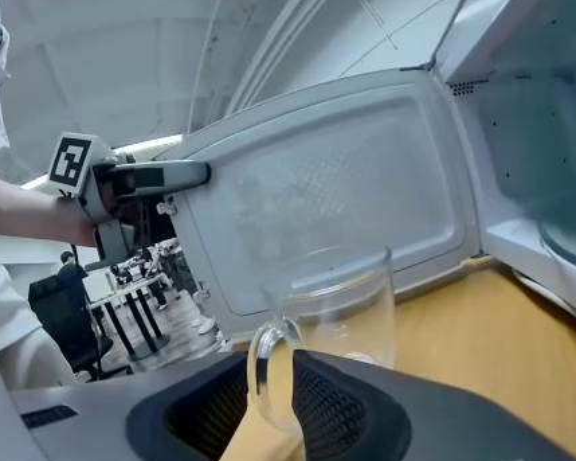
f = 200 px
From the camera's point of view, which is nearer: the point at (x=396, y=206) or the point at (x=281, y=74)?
Pretty sure it's the point at (x=396, y=206).

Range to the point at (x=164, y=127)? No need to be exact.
330 centimetres.

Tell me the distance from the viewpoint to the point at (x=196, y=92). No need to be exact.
Depth: 286 centimetres.

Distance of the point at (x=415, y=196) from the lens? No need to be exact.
Somewhere near 21 centimetres.

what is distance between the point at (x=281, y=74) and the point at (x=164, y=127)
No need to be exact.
Somewhere around 238 centimetres.

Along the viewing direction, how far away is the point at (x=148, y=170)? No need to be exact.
Around 17 centimetres.

